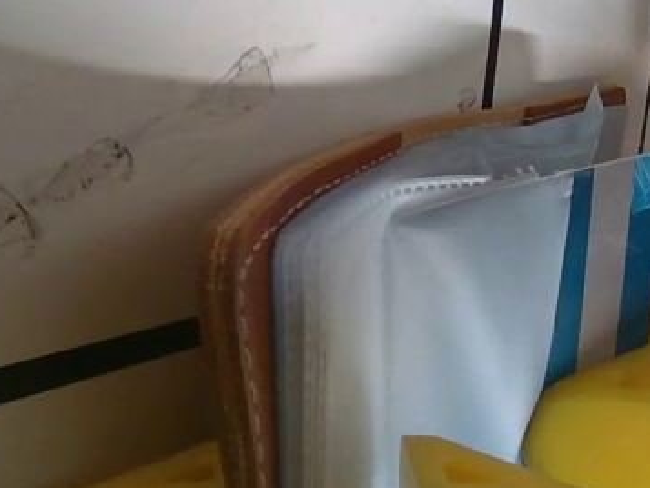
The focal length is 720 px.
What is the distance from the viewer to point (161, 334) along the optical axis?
8.6 cm

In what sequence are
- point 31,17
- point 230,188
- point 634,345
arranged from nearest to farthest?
point 31,17
point 230,188
point 634,345

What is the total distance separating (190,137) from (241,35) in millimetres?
14

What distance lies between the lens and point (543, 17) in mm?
147

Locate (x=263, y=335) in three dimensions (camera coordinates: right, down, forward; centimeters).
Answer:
(-0.6, 0.9, 7.5)

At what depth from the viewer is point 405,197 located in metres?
0.09

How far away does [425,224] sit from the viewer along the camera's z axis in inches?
3.55

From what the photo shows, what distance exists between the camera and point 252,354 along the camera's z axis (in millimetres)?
74

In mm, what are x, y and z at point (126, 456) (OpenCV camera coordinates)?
(-23, 25, 86)

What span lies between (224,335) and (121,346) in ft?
0.05

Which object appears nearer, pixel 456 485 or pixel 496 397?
pixel 456 485

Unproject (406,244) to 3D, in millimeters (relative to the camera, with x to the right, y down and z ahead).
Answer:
(10, 0, 89)

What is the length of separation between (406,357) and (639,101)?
148mm

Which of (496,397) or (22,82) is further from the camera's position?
(496,397)

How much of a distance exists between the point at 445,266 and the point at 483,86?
0.05 metres

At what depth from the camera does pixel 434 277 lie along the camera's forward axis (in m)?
0.09

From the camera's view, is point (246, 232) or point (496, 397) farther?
point (496, 397)

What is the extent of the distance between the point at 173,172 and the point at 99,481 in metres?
0.04

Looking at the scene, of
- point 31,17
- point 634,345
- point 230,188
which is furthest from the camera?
point 634,345

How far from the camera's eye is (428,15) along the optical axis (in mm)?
115

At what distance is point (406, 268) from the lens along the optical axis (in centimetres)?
9.0

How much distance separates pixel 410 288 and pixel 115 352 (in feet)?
0.12

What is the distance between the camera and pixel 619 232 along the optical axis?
4.43 inches
